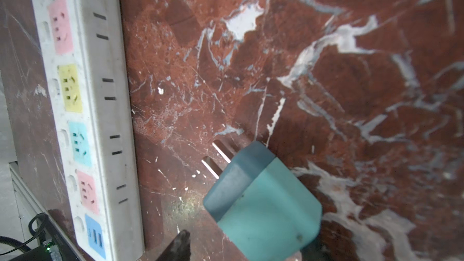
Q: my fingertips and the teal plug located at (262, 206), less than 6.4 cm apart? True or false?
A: true
